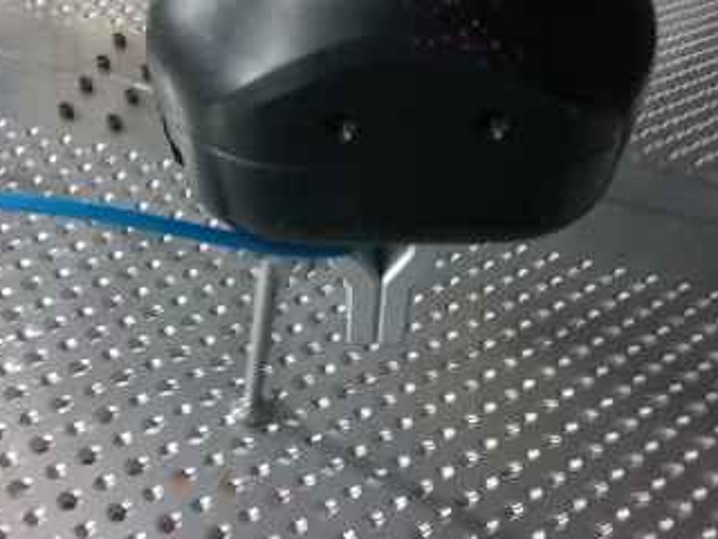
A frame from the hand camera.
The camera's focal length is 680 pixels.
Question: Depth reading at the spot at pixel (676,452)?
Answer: 33.6 cm

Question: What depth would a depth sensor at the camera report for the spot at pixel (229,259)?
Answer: 36.4 cm

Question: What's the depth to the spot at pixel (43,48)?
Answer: 46.0 cm

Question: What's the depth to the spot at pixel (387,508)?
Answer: 28.6 cm

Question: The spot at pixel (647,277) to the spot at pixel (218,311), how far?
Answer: 25.7 cm

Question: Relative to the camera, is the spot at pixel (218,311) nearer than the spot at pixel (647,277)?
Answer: Yes

